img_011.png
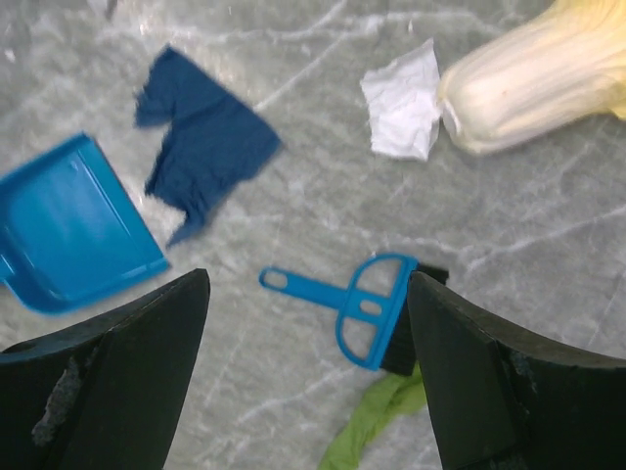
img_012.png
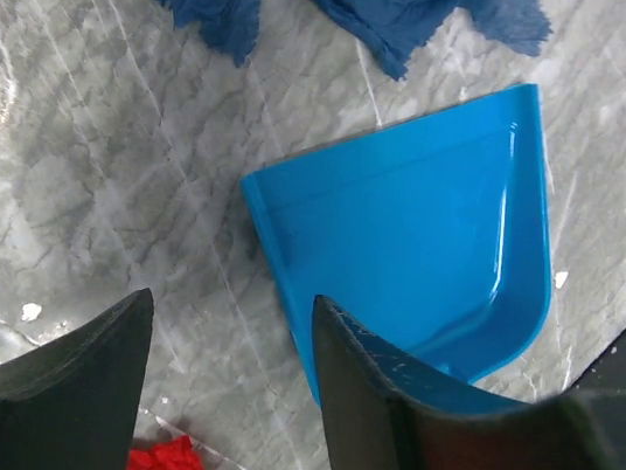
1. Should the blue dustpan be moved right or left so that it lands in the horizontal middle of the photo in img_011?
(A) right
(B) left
A
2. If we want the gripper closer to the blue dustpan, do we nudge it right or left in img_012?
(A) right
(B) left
A
